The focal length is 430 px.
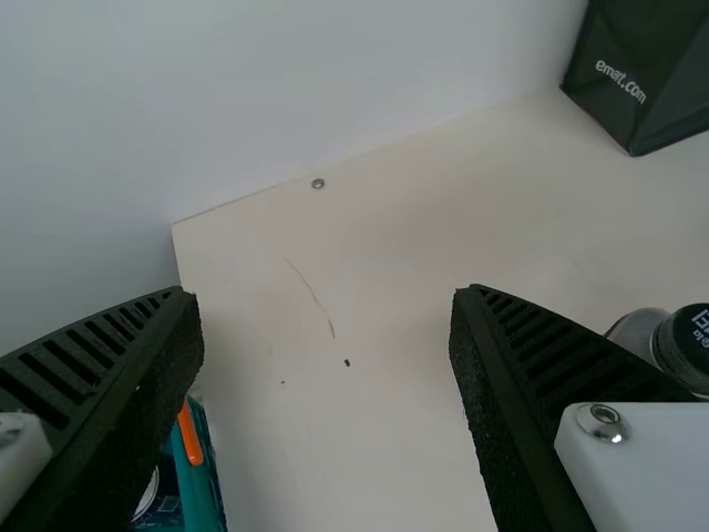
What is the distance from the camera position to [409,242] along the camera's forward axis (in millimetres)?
431

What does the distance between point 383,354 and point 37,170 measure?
0.341 m

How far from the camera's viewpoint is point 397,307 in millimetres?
397

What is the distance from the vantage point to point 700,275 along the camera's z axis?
1.240ft

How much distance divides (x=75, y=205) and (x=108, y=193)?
0.105 ft

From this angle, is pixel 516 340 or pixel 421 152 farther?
pixel 421 152

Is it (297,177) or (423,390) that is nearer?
(423,390)

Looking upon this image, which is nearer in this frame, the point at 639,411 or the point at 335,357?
the point at 639,411

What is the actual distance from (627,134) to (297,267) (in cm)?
37.0

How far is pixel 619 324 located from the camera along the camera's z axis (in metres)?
0.244

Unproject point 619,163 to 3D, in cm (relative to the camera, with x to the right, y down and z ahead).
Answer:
(27.9, -10.1, 45.0)

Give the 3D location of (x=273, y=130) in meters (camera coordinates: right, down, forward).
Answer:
(-0.081, -0.128, 0.428)

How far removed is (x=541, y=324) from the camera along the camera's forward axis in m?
0.098

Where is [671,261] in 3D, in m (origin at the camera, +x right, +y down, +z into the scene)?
(0.288, 0.002, 0.388)

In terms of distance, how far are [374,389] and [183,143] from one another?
28.4cm

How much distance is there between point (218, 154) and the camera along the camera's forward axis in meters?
0.427

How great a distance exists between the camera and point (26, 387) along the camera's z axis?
77mm

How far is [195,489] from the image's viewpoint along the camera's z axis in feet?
0.927

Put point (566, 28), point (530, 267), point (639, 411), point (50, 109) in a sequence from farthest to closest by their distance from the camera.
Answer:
point (566, 28), point (530, 267), point (50, 109), point (639, 411)

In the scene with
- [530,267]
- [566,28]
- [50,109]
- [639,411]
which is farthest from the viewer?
[566,28]

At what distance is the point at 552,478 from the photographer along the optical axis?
6.4cm

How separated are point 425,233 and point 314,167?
14.9cm
